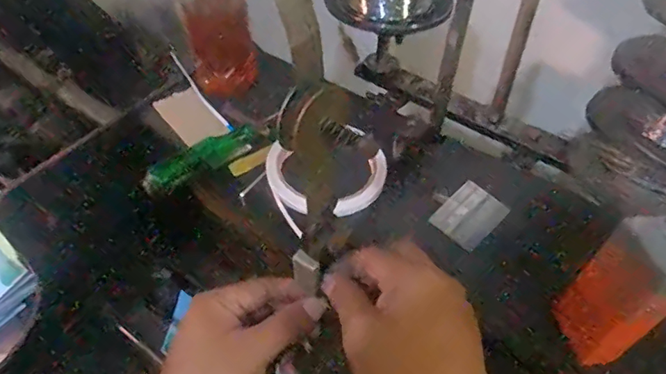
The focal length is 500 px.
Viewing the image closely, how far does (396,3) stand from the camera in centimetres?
48.0

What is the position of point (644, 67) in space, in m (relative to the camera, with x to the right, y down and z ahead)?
(0.237, -0.091, 0.381)

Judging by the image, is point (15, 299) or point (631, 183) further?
point (15, 299)

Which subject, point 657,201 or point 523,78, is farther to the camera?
point 523,78

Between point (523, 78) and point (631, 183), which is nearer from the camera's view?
point (631, 183)

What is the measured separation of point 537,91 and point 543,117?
40 millimetres

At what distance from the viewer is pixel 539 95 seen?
743 mm

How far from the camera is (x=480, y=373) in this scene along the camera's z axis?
282mm

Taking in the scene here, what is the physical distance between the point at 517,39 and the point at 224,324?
33.9 cm

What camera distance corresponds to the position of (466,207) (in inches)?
15.43

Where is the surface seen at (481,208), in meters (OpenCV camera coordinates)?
(0.116, 0.017, 0.393)

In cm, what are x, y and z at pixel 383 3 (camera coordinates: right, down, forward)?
(4.9, -17.8, 48.3)

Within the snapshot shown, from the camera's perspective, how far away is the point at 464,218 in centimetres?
38.5

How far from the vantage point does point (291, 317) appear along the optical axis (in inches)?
12.71

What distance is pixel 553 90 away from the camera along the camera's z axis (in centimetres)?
73.1

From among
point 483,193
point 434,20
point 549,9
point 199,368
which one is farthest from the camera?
point 549,9

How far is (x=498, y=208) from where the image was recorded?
393mm

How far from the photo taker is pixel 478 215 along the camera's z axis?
0.39 m

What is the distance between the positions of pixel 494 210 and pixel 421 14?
0.21m

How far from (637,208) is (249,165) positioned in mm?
329

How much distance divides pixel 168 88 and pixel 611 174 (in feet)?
1.36

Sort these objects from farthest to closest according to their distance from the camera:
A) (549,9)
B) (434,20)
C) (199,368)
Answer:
1. (549,9)
2. (434,20)
3. (199,368)

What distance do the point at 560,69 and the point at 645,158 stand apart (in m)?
0.33
